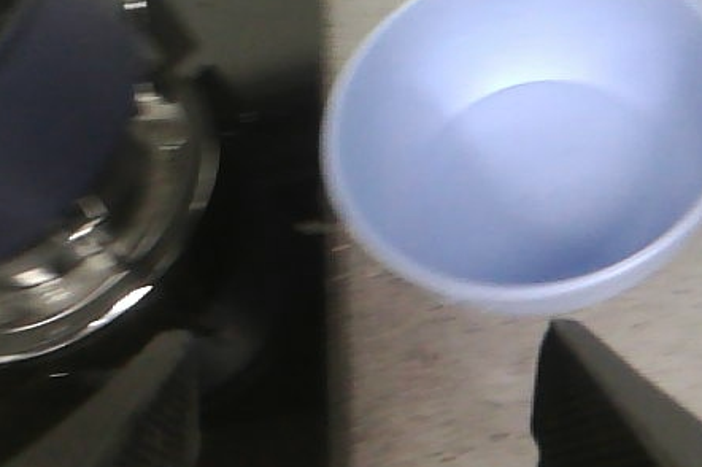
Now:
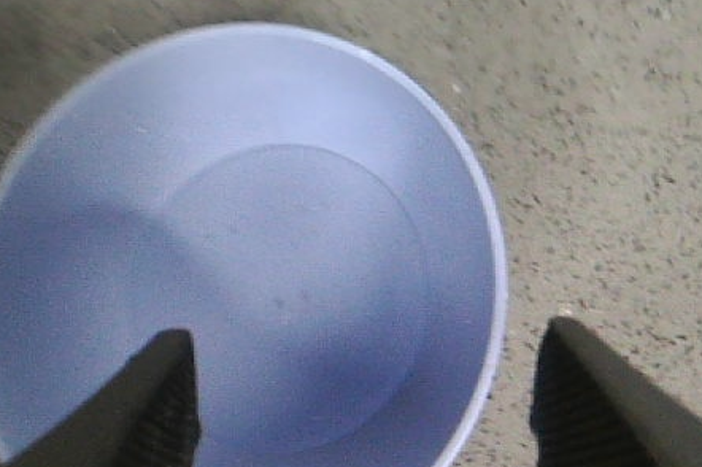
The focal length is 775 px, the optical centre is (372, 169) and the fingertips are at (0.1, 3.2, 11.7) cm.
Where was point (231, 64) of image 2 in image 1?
out of view
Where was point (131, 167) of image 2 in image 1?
[445, 68]
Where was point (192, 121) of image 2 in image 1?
[498, 39]
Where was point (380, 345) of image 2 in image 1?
[614, 235]
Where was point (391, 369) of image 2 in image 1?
[620, 254]
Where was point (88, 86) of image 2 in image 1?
out of view
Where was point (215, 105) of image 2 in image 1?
[516, 33]
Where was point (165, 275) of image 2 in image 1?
[451, 165]
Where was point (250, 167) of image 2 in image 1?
[532, 93]
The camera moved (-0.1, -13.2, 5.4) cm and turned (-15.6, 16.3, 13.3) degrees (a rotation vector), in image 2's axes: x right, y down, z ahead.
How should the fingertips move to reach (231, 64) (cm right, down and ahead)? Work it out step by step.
Match in image 1: out of view, so can't triangulate
Estimated depth ≈ 25.5 cm
Right of the camera = (x - centre x) * depth / focal length = (231 - 372) * 25.5 / 775 = -4.6 cm
Down from the camera = (y - centre y) * depth / focal length = (64 - 169) * 25.5 / 775 = -3.5 cm
From the fingertips = (right, down, depth) - fingertips = (-4.6, -3.5, 25.5) - (0.1, 3.2, 11.7) = (-4.7, -6.7, 13.8) cm
Would closing now pinch that exact spot? no
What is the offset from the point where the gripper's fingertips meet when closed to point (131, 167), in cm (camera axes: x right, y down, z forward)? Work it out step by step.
Match in image 1: (445, 68)
Lens distortion: small
With the camera's turn undone = (445, 68) rotated by (15.6, -16.3, -13.3) degrees = (165, -153)
Disparity in y = -153 - 167 = -320 px
Pixels from centre = -153 - 169 = -322 px
Depth = (focal length * move down - pixels from centre * move ahead) / disparity = (775 * (-13.2) - (-322) * 5.4) / (-320) = (-10230 - (-1738.8)) / (-320) = -8491.2 / (-320) = 26.5 cm
Right of the camera = (x - centre x) * depth / focal length = (131 - 372) * 26.5 / 775 = -8.2 cm
Down from the camera = (y - centre y) * depth / focal length = (167 - 169) * 26.5 / 775 = -0.1 cm
From the fingertips = (right, down, depth) - fingertips = (-8.2, -0.1, 26.5) - (0.1, 3.2, 11.7) = (-8.3, -3.3, 14.8) cm
Would closing now pinch that exact spot? no
